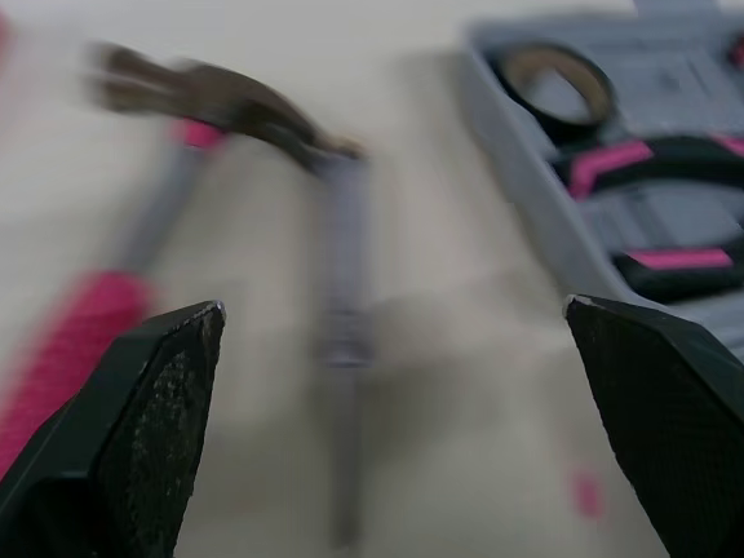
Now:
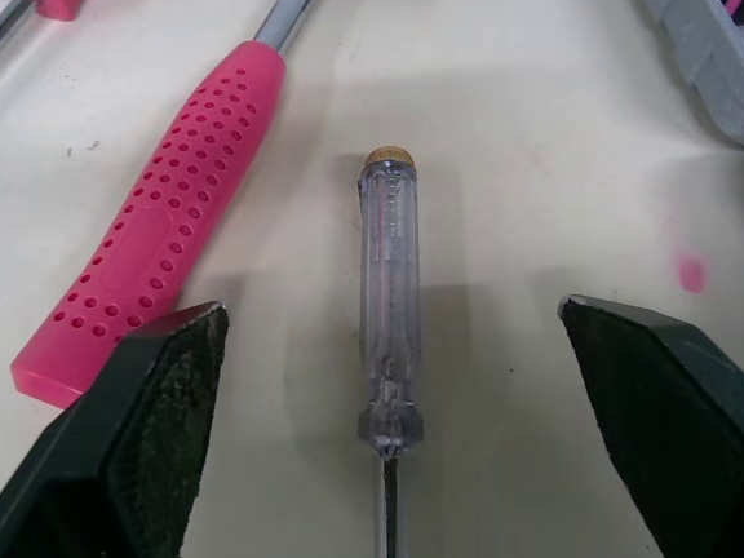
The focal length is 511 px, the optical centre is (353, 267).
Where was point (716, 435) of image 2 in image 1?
on the gripper
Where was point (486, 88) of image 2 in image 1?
[358, 287]
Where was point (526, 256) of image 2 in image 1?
[418, 498]
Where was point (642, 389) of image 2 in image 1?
on the gripper
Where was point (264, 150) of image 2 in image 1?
hidden
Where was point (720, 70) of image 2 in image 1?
[579, 264]
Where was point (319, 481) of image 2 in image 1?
out of view
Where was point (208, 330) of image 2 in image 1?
on the gripper
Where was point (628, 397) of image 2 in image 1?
on the gripper
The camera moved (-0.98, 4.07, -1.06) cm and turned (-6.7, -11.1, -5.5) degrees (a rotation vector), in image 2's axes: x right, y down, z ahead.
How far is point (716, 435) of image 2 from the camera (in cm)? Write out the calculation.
In image 1: it moves with the camera, so can't triangulate
Estimated depth ~ 6.0 cm
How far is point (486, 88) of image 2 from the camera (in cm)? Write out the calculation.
In image 1: (358, 287)
Lens distortion: small
With the camera's turn undone = (358, 287) rotated by (6.7, 11.1, 5.5) degrees = (459, 232)
Parallax in y = 232 - 88 = 144 px
Pixels from centre = 232 - 267 = -35 px
Depth = (focal length * move down - pixels from centre * move ahead) / parallax = (511 * 4.07 - (-35) * (-1.06)) / 144 = (2079.77 - 37.1) / 144 = 2042.67 / 144 = 14.2 cm
